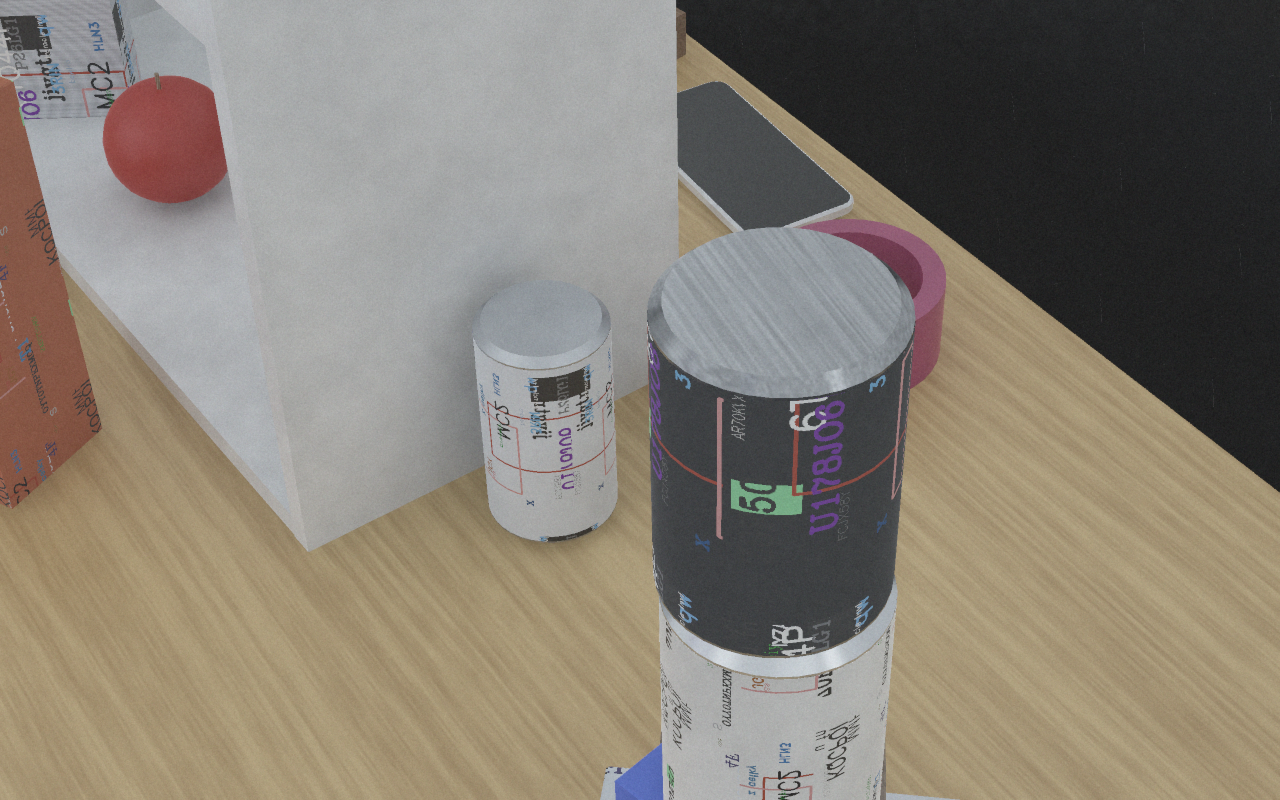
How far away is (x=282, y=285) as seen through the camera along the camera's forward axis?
3.119ft

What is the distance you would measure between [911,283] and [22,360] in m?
0.474

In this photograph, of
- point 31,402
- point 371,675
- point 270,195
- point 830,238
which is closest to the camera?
point 830,238

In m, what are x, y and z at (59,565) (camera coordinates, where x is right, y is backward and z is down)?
(-0.290, -1.052, 0.083)

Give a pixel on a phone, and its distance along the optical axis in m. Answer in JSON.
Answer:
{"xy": [749, 165], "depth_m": 1.285}

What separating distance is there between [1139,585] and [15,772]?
53.7 centimetres

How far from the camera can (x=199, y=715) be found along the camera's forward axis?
976mm

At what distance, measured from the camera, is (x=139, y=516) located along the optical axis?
3.533 feet

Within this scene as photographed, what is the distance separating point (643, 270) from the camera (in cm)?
109.4

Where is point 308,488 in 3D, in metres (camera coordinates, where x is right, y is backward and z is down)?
(-0.162, -1.031, 0.043)

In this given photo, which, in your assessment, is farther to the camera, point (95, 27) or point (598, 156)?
point (95, 27)

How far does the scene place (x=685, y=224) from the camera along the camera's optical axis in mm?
1255

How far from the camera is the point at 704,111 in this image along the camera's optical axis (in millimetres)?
1331

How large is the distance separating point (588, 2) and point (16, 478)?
38.5 cm

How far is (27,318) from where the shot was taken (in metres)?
1.045

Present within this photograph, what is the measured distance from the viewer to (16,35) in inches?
50.75

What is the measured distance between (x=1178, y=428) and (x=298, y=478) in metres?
0.459

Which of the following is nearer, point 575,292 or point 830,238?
point 830,238
